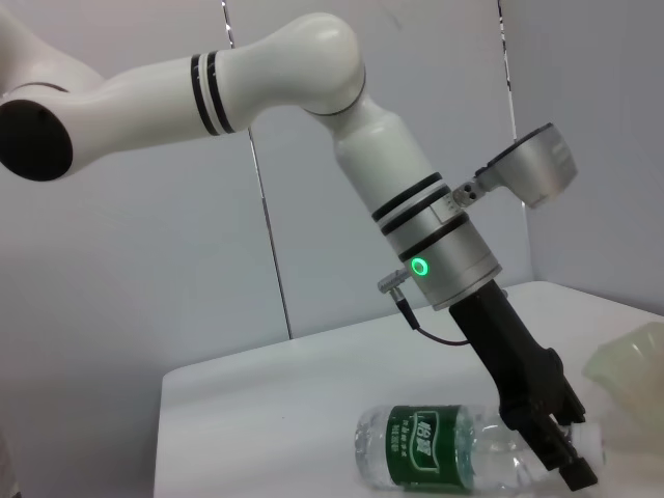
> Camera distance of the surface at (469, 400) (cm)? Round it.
63 cm from the camera.
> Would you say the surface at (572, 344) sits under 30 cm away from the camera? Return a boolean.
False
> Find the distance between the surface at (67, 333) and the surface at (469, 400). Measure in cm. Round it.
That's roughly 56 cm.
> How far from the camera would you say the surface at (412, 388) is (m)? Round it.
Roughly 0.68 m from the viewpoint.
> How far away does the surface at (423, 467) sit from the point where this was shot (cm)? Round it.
Depth: 47 cm.
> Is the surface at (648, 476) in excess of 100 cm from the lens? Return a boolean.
False
